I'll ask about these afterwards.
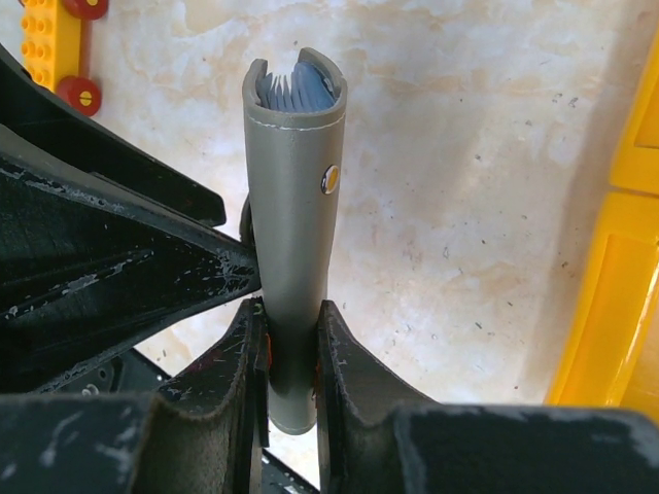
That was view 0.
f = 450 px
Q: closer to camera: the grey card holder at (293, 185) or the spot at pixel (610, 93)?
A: The grey card holder at (293, 185).
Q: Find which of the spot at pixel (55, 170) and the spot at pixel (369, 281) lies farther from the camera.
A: The spot at pixel (369, 281).
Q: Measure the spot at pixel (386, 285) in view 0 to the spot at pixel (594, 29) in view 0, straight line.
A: ~150 mm.
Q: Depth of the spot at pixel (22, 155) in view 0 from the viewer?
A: ~90 mm.
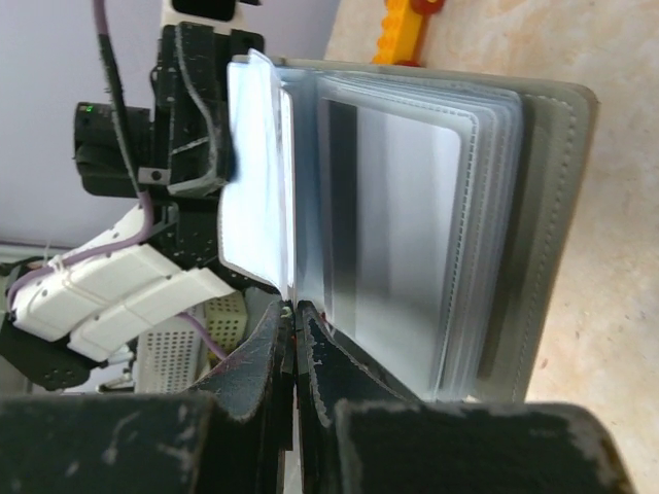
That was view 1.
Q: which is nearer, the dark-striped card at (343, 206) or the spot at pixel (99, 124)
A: The dark-striped card at (343, 206).
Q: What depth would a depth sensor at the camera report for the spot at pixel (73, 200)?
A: ~683 mm.
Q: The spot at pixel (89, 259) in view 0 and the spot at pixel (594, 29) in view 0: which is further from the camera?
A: The spot at pixel (594, 29) in view 0.
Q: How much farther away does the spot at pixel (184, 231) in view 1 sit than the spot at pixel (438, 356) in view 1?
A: ~234 mm.
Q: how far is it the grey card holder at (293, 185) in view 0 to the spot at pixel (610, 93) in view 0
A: ~170 mm.
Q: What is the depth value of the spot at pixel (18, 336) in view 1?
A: ~421 mm.
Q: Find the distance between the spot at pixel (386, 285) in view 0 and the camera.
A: ~248 mm.
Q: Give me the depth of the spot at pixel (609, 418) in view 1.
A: ~224 mm.
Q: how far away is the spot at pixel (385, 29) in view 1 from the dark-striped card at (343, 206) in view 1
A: ~304 mm.
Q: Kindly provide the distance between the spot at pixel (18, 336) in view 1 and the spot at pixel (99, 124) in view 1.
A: ~252 mm.
